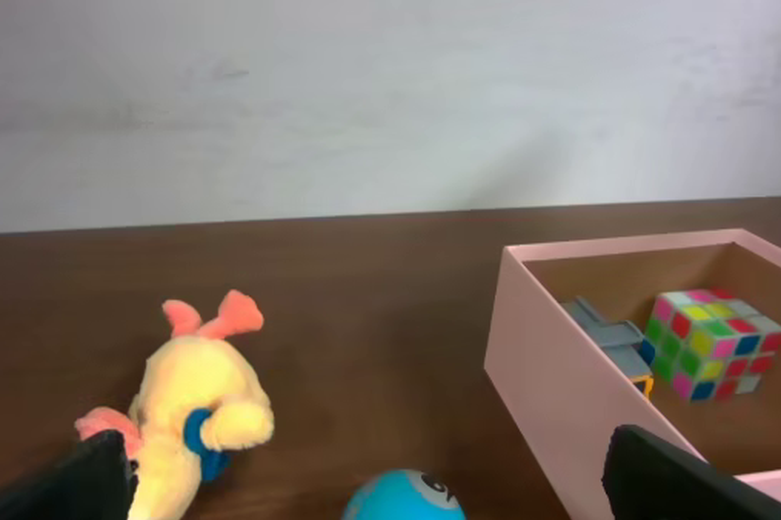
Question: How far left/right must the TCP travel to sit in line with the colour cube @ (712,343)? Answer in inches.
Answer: Right: 8.8 in

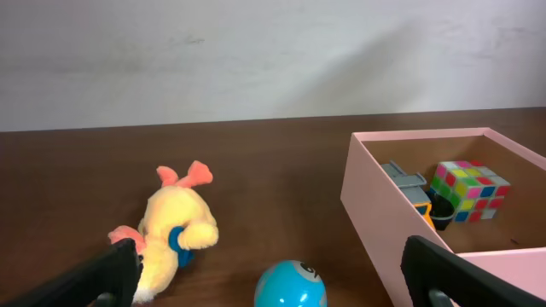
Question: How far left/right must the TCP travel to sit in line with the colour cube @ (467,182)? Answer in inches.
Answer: Right: 9.1 in

